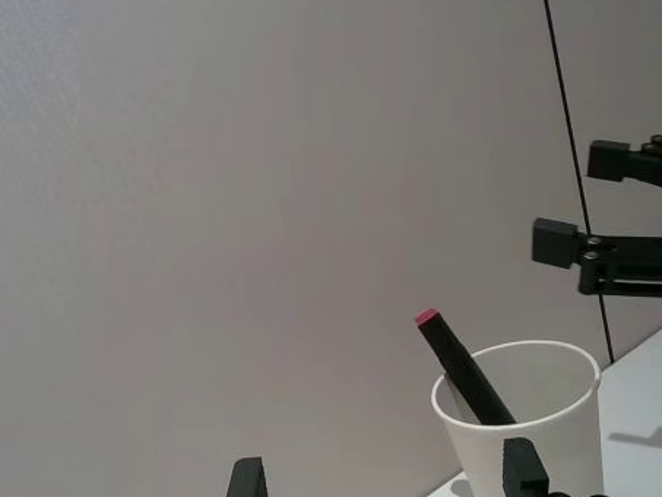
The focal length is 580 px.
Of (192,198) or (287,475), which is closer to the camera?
(192,198)

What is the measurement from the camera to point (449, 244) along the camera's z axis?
0.390 m

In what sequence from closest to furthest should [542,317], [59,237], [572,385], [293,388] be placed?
[59,237], [572,385], [293,388], [542,317]

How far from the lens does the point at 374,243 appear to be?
1.193ft

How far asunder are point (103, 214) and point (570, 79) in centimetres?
34.6

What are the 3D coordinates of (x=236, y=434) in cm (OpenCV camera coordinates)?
(-5.4, 10.7, 32.8)

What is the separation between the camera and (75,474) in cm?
29.0

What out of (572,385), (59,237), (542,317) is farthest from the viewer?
(542,317)

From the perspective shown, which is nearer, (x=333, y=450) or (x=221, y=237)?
(x=221, y=237)

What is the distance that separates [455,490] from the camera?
1.290 feet

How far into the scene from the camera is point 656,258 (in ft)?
0.702

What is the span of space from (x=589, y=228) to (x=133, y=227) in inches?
13.56

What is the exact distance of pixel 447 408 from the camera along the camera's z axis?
30.8 cm

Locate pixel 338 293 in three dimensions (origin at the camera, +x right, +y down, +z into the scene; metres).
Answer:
(0.005, 0.028, 0.353)

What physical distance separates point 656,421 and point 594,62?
0.275m

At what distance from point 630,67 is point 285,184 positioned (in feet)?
1.052

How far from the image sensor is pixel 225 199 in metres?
0.319

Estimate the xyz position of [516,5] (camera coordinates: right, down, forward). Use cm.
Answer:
(13.1, -17.2, 40.7)

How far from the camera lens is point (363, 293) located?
361 mm

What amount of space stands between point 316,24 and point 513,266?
0.217m

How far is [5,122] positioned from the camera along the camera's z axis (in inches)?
10.66

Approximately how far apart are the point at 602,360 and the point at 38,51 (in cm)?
45.1

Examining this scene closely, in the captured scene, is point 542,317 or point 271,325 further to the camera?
point 542,317
